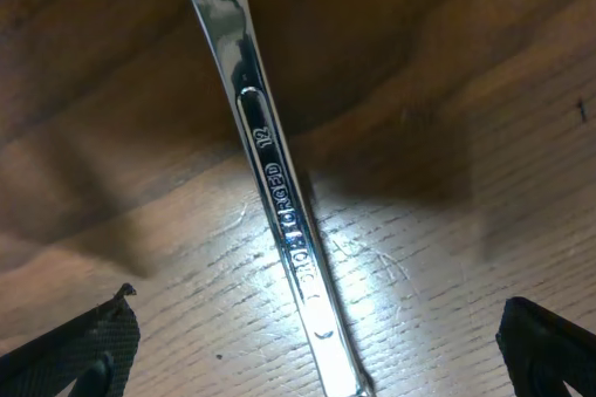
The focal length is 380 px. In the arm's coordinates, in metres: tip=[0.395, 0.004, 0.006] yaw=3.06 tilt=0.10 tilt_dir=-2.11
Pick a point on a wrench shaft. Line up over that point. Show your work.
Wrench shaft: at (281, 216)
Spot straight below the gripper: (312, 297)
Offset right in the image ≈ -0.009 m
Offset up in the image ≈ 0.025 m
Image right, in the arm's axes = (cos(yaw), sin(yaw)) = (cos(3.06), sin(3.06)) = (-0.997, 0.082)
Image up, in the arm's axes = (-sin(yaw), cos(yaw)) = (-0.082, -0.997)
Move = offset right × image right + offset up × image up = -0.009 × (-0.997, 0.082) + 0.025 × (-0.082, -0.997) = (0.007, -0.026) m
New position = tip + move = (0.395, 0.004) + (0.007, -0.026) = (0.402, -0.022) m
Length of the move = √(0.007² + (-0.026)²) = 0.027 m
Lined up before moving (within 0.02 m)? 0.027 ≥ 0.02, so no
